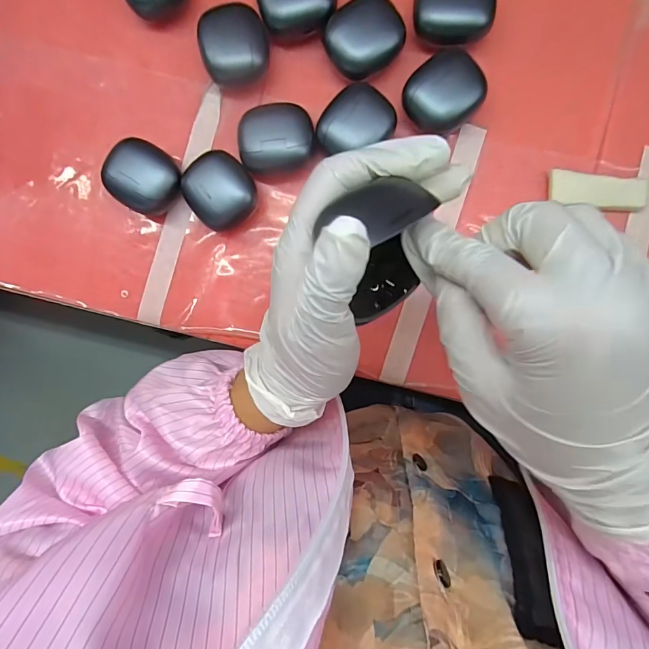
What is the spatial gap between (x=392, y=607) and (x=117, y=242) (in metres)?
0.320

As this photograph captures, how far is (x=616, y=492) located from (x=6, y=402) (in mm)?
1641

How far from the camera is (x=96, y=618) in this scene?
0.133m

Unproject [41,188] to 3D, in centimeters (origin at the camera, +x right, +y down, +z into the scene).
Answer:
(-23.8, -11.5, 34.5)

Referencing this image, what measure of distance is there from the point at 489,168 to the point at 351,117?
0.374ft

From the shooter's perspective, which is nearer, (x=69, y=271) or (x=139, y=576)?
(x=139, y=576)

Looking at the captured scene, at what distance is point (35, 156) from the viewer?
13.71 inches

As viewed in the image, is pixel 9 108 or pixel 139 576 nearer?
pixel 139 576

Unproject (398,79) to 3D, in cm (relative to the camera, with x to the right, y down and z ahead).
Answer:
(5.7, -18.9, 31.7)

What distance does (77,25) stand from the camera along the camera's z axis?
0.339m

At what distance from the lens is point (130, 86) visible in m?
0.331

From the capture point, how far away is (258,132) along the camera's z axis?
0.299m

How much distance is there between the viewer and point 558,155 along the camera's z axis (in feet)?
1.030

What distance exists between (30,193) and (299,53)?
9.88 inches

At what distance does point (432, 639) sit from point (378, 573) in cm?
3.1

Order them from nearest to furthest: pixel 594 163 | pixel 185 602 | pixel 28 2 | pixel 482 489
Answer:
1. pixel 185 602
2. pixel 482 489
3. pixel 594 163
4. pixel 28 2

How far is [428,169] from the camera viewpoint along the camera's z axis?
176 mm

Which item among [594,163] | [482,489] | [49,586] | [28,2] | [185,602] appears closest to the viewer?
[49,586]

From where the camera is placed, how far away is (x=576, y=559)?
199 millimetres

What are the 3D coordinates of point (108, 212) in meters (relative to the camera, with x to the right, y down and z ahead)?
(-0.179, -0.093, 0.338)

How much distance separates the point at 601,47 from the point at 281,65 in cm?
24.1

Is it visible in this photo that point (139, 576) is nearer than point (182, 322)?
Yes

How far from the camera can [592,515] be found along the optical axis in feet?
0.556
